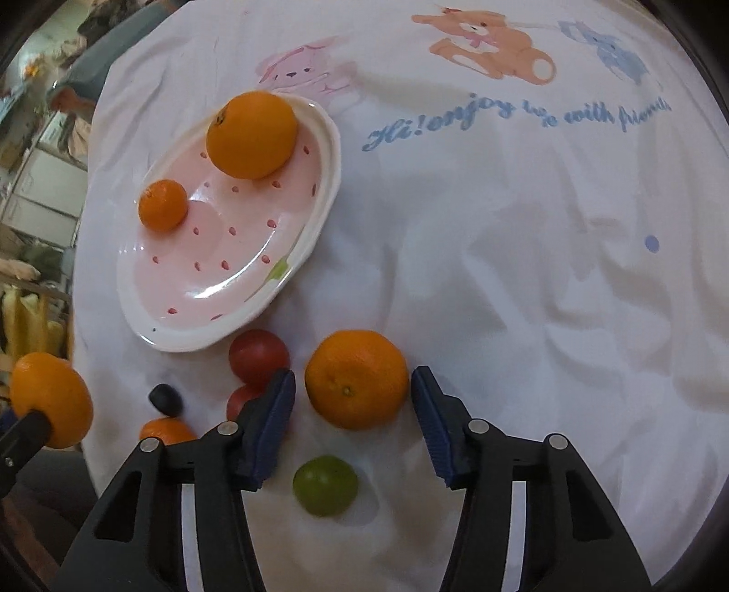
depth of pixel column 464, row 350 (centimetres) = 11.2
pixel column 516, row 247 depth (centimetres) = 11.0
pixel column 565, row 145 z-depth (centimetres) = 11.1
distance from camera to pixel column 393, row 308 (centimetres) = 13.0
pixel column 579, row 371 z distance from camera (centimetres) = 9.8
